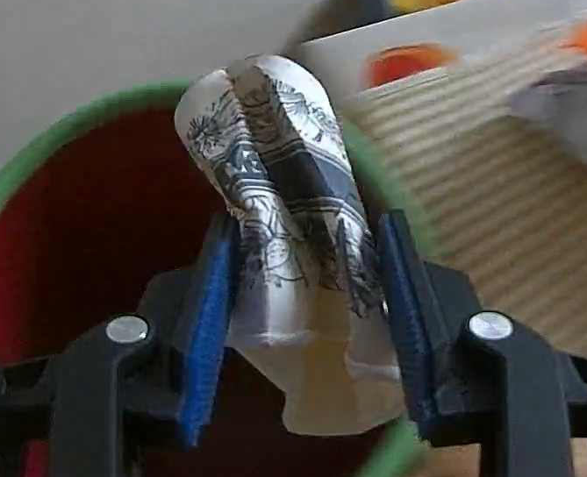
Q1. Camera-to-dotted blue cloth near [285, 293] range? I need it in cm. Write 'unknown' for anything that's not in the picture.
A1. unknown

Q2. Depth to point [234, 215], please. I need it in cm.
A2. 11.9

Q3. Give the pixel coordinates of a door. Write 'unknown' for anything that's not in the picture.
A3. unknown

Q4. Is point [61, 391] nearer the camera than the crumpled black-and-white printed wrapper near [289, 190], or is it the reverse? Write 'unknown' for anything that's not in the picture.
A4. point [61, 391]

